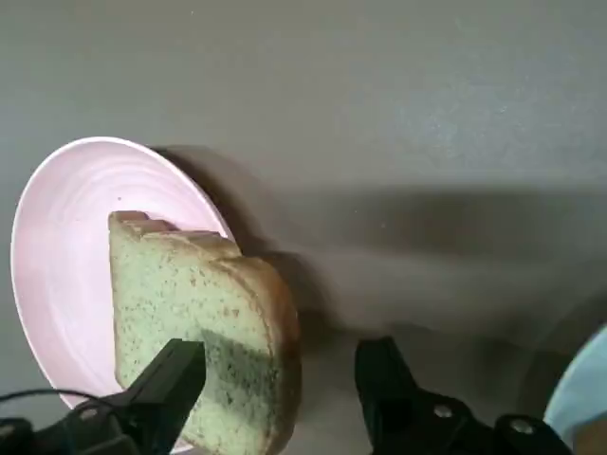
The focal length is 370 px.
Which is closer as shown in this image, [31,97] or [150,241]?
[150,241]

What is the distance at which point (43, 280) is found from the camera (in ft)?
0.862

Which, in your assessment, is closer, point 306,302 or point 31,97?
point 306,302

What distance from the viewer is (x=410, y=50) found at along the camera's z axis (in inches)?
6.43

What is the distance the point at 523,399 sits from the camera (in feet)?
0.546

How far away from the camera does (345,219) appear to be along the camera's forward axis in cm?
18.7

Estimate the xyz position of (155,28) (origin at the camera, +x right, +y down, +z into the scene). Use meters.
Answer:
(-0.090, -0.120, 0.215)

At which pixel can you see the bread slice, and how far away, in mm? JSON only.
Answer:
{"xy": [191, 304], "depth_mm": 175}

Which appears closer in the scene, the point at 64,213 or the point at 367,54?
the point at 367,54

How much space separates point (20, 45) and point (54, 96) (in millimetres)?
47

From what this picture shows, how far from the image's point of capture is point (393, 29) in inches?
6.49

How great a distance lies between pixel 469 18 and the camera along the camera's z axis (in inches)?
6.01

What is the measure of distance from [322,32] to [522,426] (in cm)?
17.5

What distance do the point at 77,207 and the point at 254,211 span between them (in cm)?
13.1

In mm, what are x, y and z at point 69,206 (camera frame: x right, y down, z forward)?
(-159, -17, 245)

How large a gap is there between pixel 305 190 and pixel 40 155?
0.217 meters

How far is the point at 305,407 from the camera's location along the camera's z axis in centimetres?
21.3

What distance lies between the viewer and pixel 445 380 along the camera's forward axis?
179 millimetres
